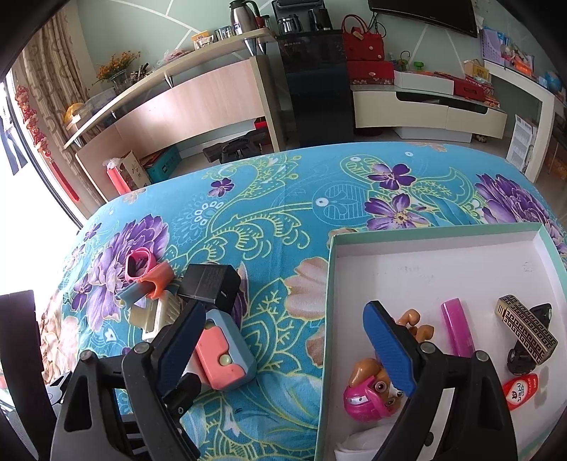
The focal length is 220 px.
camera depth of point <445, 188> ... 220 mm
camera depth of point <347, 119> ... 1007 mm
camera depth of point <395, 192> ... 236 mm
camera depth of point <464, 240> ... 160 mm
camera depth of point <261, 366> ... 153 mm
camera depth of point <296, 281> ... 196 mm
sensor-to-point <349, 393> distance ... 102 mm
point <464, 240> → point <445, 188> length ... 99 mm
